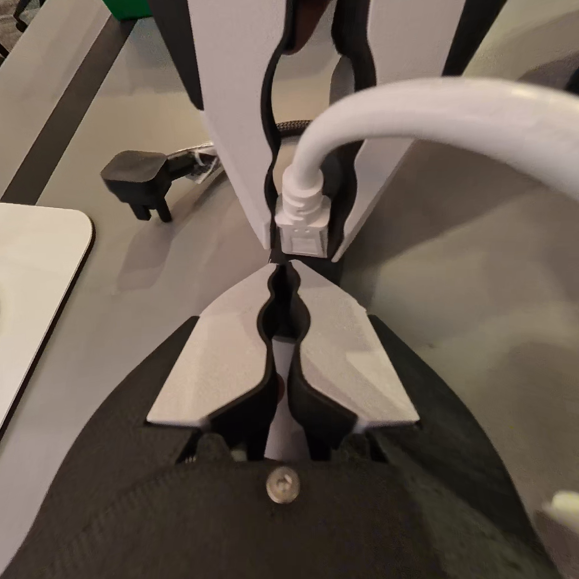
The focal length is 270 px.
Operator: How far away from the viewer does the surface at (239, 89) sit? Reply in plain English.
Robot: Seen from the camera, the surface at (239, 89) lies at a depth of 0.080 metres.
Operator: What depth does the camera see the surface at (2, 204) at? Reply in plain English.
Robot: The camera sees the surface at (2, 204) at a depth of 0.243 metres.
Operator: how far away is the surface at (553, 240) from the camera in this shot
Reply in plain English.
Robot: As far as I can tell, the surface at (553, 240) is 0.146 metres from the camera.
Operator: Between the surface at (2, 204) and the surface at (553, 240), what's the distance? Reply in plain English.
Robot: The distance of the surface at (2, 204) from the surface at (553, 240) is about 0.411 metres.
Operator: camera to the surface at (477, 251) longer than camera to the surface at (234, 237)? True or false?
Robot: False
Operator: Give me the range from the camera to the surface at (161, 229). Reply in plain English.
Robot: Along the camera's viewing axis, the surface at (161, 229) is 0.202 metres out.
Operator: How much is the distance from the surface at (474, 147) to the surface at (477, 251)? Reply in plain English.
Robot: The distance of the surface at (474, 147) from the surface at (477, 251) is about 0.132 metres.
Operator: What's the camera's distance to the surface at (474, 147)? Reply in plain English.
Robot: The surface at (474, 147) appears at a camera distance of 0.043 metres.
